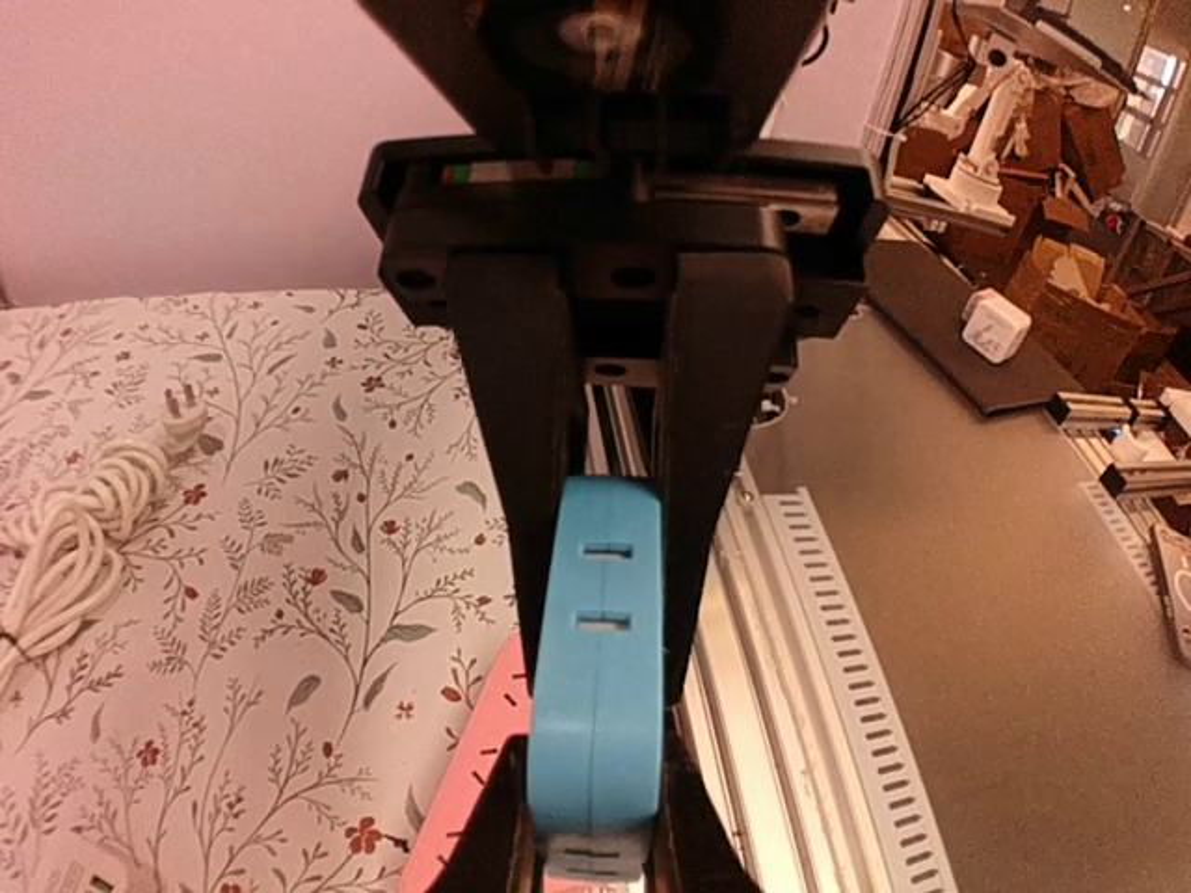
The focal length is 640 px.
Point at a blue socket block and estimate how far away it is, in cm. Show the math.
Location: (596, 652)
Edge pixels: (535, 675), (664, 681)
Size in pixels = sqrt((664 - 535)^2 + (681 - 675)^2) = 129 px
True size: about 1.6 cm
Distance = focal length * true size / size in pixels = 640 * 1.6 / 129 = 7.9 cm
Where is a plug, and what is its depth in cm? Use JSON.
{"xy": [183, 428], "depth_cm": 37.0}
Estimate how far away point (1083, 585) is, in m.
0.404
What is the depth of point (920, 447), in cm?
50.1
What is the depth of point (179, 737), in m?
0.254
